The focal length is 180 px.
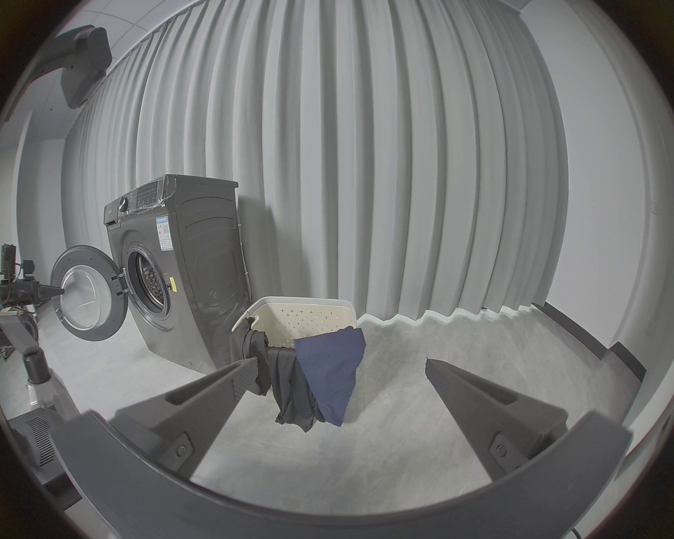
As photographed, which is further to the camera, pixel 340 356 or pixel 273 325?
pixel 273 325

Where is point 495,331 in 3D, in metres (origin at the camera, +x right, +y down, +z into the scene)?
(1.021, 0.406, 0.912)

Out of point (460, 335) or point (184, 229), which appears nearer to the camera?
point (184, 229)

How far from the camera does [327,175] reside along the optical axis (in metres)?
0.85

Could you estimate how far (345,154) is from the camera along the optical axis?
0.83m

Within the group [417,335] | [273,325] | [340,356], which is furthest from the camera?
[417,335]

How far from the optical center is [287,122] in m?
0.78

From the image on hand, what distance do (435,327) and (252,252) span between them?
3.927 ft

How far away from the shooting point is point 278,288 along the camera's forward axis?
1072mm

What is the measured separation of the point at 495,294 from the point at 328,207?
126.1 cm

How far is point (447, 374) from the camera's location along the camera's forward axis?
3.15 inches

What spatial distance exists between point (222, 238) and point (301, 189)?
490 millimetres

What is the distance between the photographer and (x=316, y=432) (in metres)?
0.49

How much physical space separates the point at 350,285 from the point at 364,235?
0.29 metres

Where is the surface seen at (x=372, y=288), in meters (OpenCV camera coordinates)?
(0.210, 0.114, 1.066)

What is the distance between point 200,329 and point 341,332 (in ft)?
1.76

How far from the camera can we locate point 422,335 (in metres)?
0.98

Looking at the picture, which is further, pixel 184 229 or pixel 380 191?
pixel 380 191

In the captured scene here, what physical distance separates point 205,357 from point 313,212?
2.801 ft

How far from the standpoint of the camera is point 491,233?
88.7 cm

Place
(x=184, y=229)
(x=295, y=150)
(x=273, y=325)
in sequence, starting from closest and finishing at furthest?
1. (x=184, y=229)
2. (x=273, y=325)
3. (x=295, y=150)

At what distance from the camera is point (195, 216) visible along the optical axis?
0.53 m

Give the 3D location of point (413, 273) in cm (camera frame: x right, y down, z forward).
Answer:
(44.0, 2.4, 101.1)
